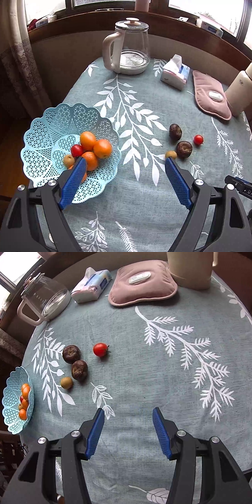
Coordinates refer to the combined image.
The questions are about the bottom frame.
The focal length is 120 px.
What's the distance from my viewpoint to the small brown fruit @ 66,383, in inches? 8.8
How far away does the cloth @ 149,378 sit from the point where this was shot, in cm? 19.0
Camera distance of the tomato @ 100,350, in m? 0.212
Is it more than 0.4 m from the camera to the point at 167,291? No
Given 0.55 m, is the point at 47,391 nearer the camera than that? Yes
